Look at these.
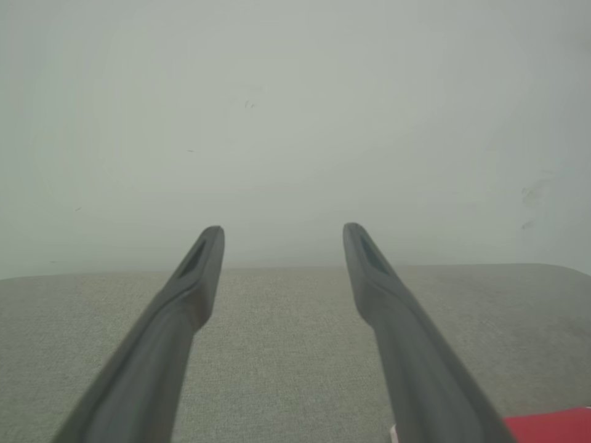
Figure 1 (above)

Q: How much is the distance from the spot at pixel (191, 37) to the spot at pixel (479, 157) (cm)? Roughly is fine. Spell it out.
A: sixty-five centimetres
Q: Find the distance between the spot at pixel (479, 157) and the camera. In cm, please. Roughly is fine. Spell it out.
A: sixty-eight centimetres
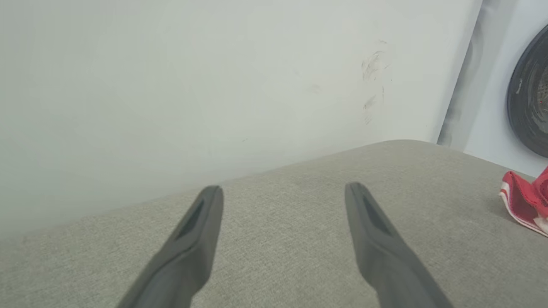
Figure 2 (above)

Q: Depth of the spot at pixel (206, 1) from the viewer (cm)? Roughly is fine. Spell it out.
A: forty-four centimetres
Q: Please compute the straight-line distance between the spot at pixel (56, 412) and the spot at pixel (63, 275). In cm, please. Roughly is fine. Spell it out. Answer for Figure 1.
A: twenty-seven centimetres
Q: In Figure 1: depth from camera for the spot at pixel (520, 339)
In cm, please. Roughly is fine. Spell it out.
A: thirty-six centimetres
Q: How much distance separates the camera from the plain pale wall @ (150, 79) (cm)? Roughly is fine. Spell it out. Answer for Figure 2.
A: forty-three centimetres
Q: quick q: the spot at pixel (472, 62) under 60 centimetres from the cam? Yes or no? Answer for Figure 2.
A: no
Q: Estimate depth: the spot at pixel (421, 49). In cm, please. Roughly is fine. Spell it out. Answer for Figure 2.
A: eighty-two centimetres
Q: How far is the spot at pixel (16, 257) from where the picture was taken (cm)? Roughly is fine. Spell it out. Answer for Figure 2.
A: twenty-three centimetres
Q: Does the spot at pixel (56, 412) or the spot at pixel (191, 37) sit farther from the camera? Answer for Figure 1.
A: the spot at pixel (191, 37)
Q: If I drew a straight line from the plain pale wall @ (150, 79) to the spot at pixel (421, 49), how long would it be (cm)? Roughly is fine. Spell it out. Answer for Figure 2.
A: seventy-one centimetres
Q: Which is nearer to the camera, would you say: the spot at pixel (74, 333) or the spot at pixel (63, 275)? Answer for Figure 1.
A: the spot at pixel (74, 333)
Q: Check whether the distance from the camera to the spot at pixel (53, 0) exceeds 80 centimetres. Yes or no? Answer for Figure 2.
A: no
